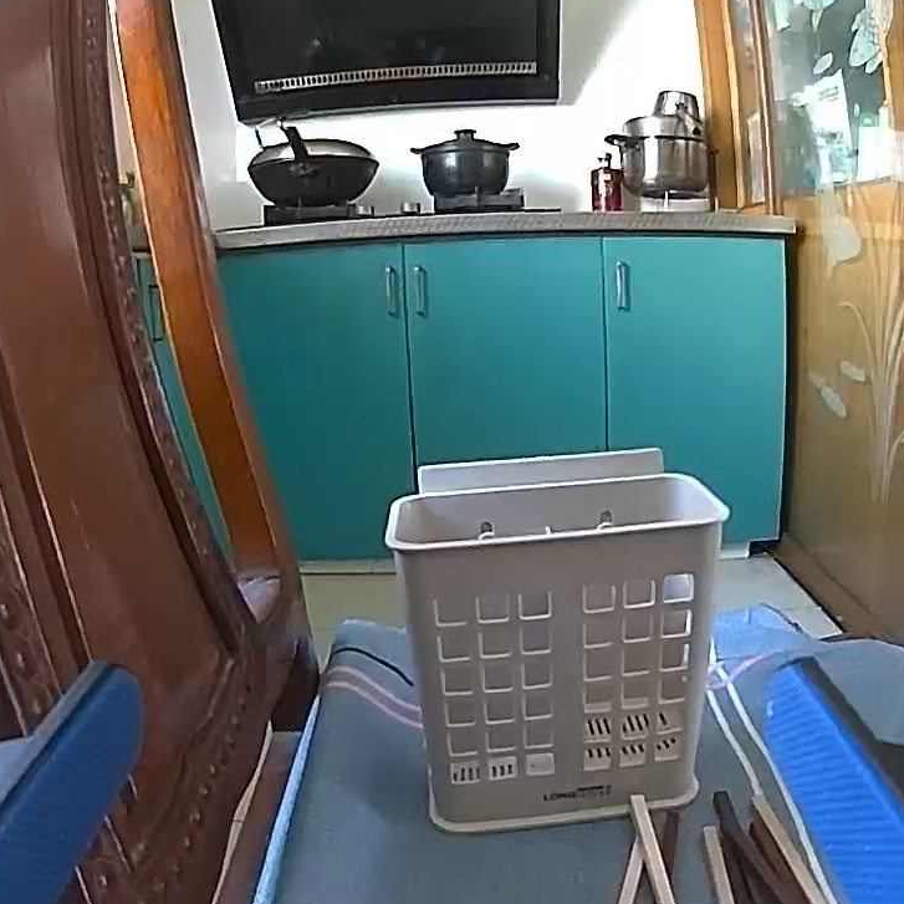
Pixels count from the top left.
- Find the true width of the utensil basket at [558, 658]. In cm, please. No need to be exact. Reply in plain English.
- Around 14 centimetres, I'd say.
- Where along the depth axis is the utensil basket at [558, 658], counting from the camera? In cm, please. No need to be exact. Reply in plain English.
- The utensil basket at [558, 658] sits about 33 centimetres away.
